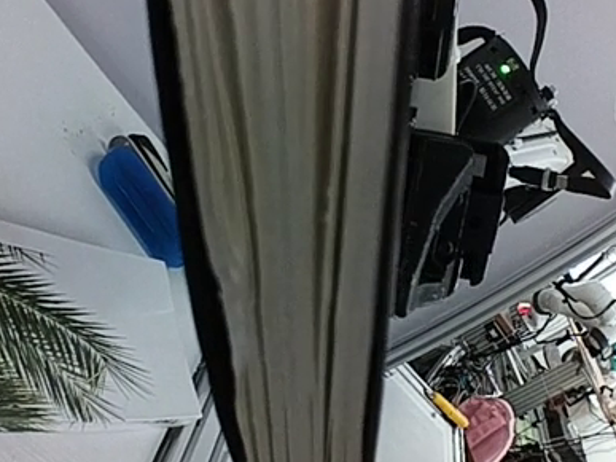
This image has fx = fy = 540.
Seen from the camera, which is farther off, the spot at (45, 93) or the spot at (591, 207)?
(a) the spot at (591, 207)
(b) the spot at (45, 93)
a
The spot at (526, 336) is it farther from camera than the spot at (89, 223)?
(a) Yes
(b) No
a
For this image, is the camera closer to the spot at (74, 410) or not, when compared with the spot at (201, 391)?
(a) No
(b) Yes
b
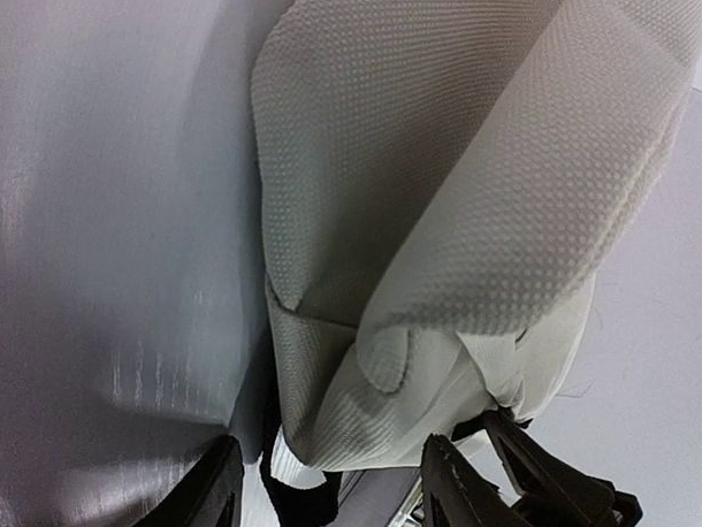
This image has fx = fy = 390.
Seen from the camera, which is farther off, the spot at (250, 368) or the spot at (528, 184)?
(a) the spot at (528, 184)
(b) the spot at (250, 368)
b
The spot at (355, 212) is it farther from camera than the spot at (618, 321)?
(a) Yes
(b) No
b
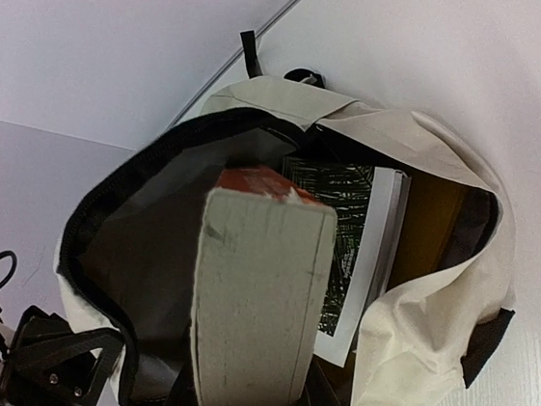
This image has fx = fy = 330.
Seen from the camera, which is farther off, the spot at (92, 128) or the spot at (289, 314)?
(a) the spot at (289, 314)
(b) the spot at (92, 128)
b
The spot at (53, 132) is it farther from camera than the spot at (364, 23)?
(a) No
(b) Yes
b
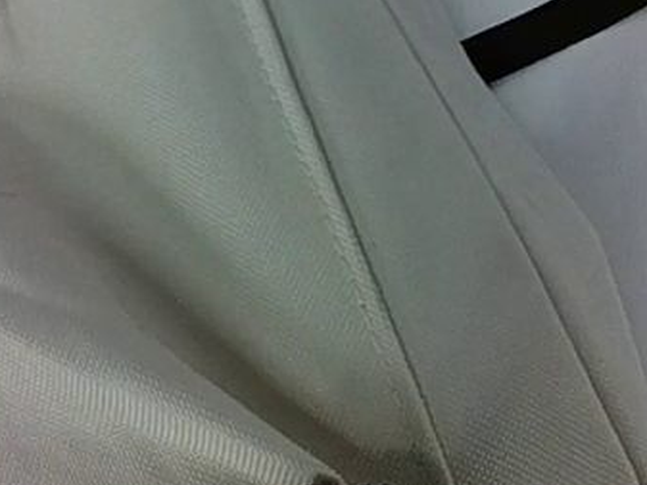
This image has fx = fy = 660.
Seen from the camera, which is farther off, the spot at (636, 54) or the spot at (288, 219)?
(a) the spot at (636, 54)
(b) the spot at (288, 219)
a
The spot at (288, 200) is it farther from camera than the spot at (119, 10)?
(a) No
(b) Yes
a
